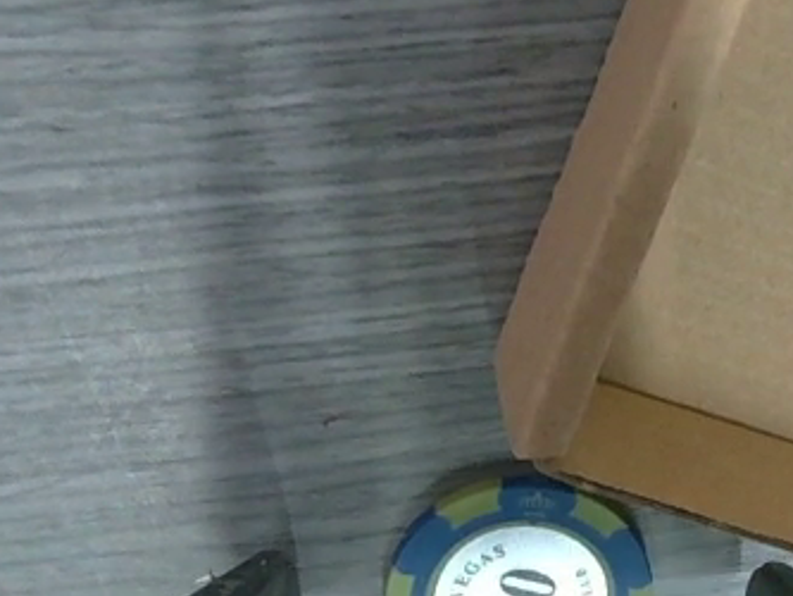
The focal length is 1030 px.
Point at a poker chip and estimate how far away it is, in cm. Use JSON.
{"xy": [517, 590], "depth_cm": 15.3}
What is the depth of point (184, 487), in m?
0.143
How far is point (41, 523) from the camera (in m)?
0.143
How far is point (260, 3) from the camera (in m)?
0.116
